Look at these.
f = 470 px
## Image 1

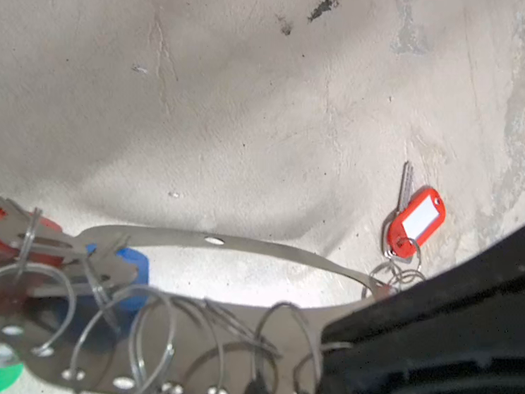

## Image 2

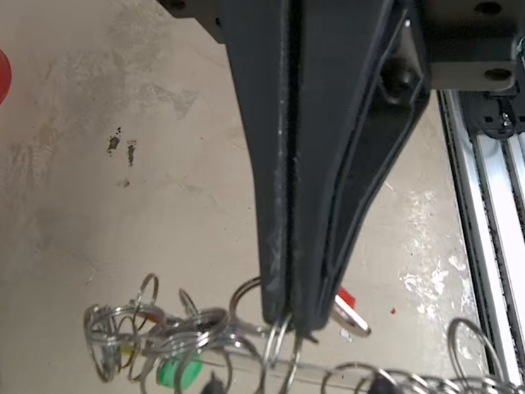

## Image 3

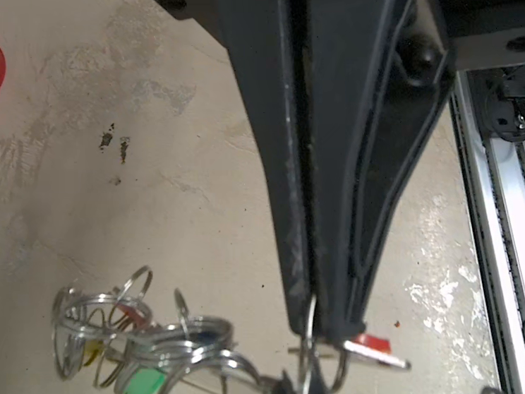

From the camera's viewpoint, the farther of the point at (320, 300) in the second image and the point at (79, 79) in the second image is the point at (79, 79) in the second image.
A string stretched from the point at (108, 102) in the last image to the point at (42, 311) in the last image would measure 16.9 cm.
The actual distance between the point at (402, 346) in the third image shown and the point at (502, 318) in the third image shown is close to 8.4 cm.
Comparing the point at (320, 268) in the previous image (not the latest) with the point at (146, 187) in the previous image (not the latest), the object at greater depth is the point at (146, 187) in the previous image (not the latest).
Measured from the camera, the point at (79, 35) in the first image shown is 19.5 cm away.
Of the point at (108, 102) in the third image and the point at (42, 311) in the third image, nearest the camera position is the point at (42, 311) in the third image.
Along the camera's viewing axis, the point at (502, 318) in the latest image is 36.9 cm out.
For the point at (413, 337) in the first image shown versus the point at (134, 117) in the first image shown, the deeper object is the point at (134, 117) in the first image shown.
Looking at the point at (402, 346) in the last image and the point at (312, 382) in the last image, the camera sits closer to the point at (312, 382) in the last image.
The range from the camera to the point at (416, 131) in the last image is 12.7 cm.
